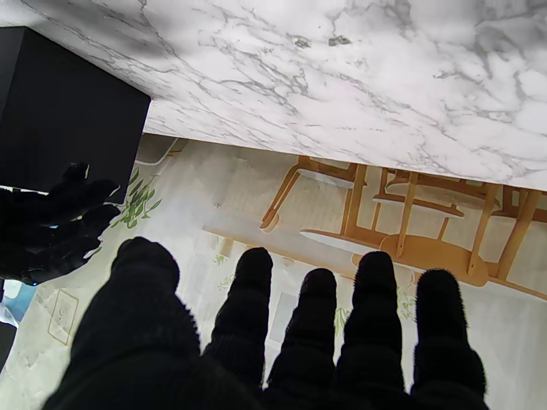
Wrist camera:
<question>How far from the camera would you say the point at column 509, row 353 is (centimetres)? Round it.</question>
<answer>45 cm</answer>
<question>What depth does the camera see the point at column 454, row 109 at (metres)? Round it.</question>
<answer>0.21 m</answer>
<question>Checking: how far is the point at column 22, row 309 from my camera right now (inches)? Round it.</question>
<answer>36 in</answer>
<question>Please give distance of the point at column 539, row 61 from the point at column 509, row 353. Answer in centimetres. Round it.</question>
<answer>50 cm</answer>
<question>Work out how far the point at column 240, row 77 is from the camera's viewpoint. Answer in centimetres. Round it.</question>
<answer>27 cm</answer>
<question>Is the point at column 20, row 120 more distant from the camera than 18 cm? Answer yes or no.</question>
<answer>yes</answer>
